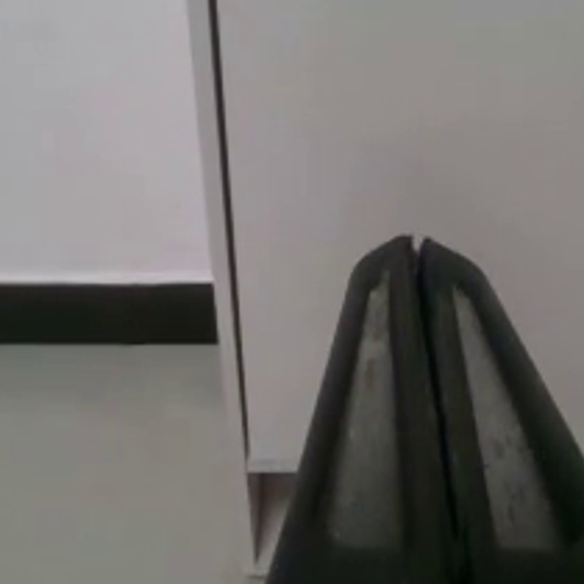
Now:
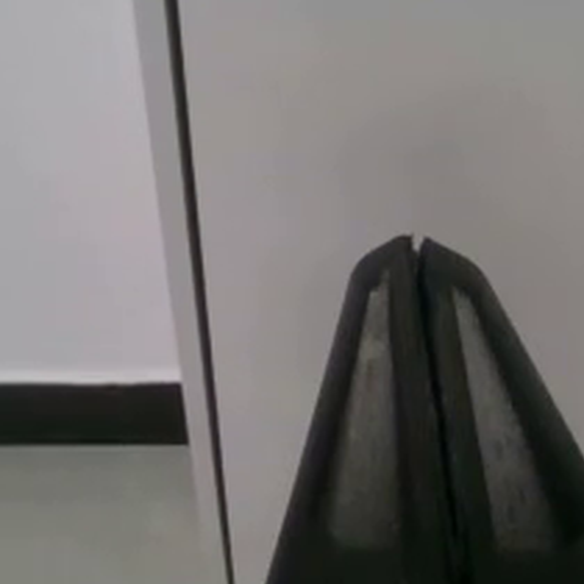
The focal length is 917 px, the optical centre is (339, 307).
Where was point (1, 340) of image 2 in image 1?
[38, 242]
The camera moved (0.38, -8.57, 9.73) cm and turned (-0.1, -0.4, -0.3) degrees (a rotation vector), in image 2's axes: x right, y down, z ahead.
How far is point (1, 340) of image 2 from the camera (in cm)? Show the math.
Match in image 1: (38, 242)
Lens distortion: small
With the camera's turn undone = (38, 242) rotated by (0.1, 0.4, 0.3) degrees = (45, 239)
Parallax in y = 239 - 340 = -101 px
Pixels from centre = 239 - 307 = -68 px
Depth = (focal length * move down - pixels from centre * move ahead) / parallax = (917 * (-8.57) - (-68) * 9.73) / (-101) = (-7858.69 - (-661.64)) / (-101) = -7197.05 / (-101) = 71.3 cm
